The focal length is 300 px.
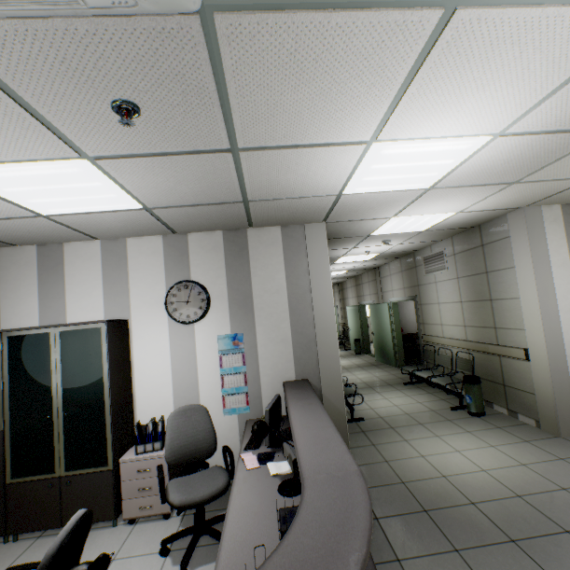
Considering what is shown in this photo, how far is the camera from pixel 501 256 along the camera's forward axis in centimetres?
484

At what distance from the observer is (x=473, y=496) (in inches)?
121

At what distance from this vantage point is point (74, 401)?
329 centimetres

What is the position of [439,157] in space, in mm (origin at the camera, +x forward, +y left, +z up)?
(2534, -1324, 1091)

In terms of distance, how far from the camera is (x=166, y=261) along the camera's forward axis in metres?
4.03

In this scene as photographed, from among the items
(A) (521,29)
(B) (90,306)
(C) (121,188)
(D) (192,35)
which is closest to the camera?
(D) (192,35)

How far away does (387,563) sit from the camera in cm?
239

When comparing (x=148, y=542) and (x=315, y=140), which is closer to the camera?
(x=315, y=140)

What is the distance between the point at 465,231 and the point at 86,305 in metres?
6.41

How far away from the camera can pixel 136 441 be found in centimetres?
339

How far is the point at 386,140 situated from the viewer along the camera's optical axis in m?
2.22

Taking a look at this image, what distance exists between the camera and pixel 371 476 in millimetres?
3631

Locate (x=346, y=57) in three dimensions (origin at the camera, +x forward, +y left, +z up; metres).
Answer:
(1.43, -0.30, 1.09)

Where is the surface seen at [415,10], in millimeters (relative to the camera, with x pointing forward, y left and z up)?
(1228, -539, 1128)

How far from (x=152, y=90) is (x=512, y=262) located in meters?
5.30

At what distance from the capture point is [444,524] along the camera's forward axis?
8.97 ft

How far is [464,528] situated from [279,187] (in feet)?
11.7

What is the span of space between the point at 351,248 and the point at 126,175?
4.80 meters

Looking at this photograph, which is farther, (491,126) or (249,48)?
(491,126)

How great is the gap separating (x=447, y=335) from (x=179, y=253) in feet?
19.1

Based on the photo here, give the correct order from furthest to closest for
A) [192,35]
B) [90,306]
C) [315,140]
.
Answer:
[90,306] > [315,140] > [192,35]

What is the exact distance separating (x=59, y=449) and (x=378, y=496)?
349cm
